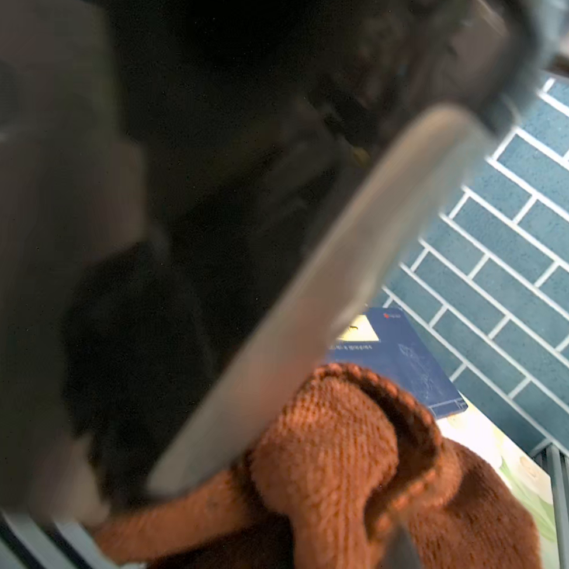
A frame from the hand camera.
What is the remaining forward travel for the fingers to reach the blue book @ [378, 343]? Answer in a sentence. The along-axis distance from the fingertips to the blue book @ [378, 343] works out to 250 millimetres.
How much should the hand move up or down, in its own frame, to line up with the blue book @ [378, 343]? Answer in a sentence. For the arm to point straight at the blue book @ [378, 343], its up/down shift in gripper coordinates is 177 millimetres down.
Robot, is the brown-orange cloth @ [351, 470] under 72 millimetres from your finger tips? Yep
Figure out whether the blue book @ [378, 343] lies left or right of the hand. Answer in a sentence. From the hand's current position, the blue book @ [378, 343] is to the right.
